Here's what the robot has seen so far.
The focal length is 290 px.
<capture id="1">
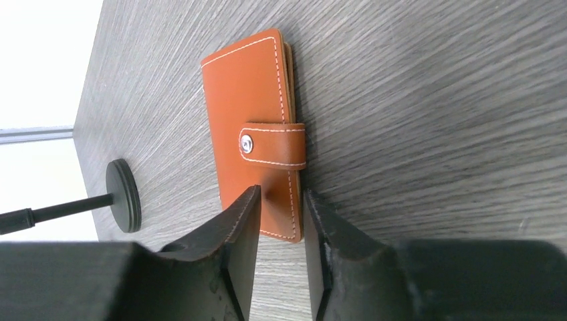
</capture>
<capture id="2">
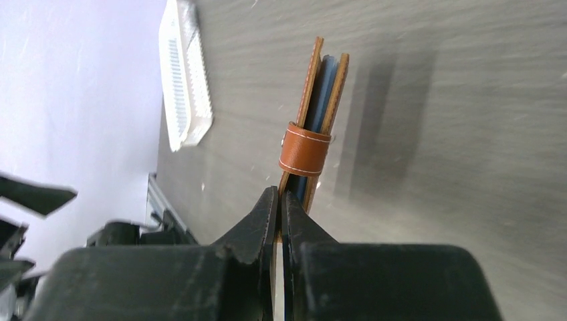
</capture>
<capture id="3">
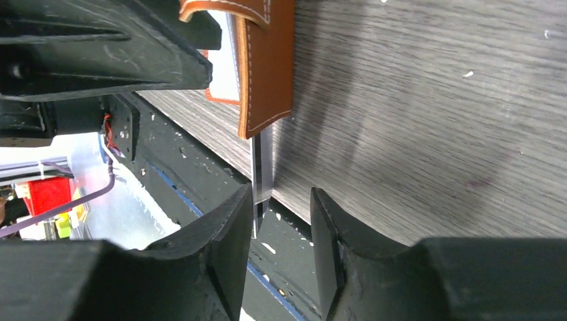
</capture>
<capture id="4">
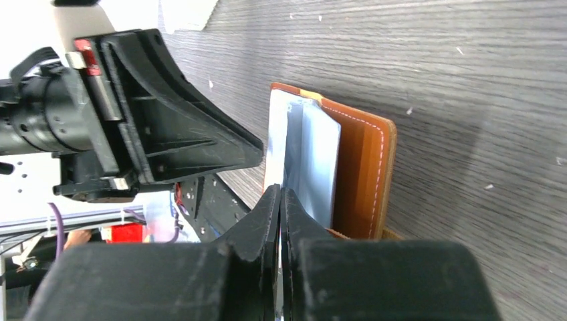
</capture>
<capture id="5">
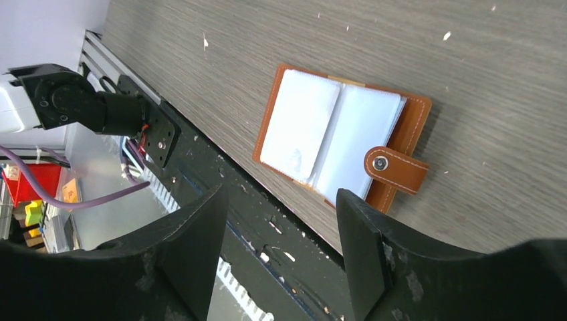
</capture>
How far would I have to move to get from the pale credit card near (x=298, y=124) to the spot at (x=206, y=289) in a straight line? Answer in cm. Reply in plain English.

18.3 cm or so.

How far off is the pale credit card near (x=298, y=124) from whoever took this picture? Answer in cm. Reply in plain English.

The camera is 26.8 cm from the pale credit card near (x=298, y=124).

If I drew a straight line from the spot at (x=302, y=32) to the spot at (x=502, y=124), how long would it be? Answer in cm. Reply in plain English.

It's about 18.4 cm.

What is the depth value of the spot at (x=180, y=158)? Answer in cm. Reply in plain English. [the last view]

I'd estimate 39.6 cm.

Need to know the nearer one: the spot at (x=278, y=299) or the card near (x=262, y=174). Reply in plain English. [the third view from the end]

The card near (x=262, y=174) is the nearer one.

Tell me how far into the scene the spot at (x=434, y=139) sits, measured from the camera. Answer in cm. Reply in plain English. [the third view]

It's 12.2 cm away.

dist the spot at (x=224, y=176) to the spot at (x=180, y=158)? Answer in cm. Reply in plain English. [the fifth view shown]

I'd say 9.1 cm.

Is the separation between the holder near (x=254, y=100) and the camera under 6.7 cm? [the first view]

no

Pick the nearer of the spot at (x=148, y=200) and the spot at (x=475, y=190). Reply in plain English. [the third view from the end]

Going with the spot at (x=475, y=190).

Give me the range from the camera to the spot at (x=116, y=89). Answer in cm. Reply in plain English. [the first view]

I'd estimate 38.3 cm.

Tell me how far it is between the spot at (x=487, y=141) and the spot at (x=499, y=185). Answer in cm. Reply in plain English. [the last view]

Just about 3.0 cm.

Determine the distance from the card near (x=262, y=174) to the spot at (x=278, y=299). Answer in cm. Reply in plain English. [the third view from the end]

I get 10.0 cm.

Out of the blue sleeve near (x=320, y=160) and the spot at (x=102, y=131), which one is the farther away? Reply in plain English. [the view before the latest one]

The spot at (x=102, y=131) lies farther out.

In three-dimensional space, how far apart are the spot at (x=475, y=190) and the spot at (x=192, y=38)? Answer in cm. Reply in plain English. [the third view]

Around 15.2 cm.

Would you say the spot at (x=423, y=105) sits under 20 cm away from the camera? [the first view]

yes

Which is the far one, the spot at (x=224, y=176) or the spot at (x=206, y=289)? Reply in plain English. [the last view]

My answer is the spot at (x=224, y=176).

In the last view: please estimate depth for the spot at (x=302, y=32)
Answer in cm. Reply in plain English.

The spot at (x=302, y=32) sits about 27.7 cm away.

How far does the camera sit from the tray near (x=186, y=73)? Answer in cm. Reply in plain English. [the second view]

I'd say 46.3 cm.

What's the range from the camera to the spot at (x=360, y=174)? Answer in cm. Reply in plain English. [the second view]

Close to 21.9 cm.

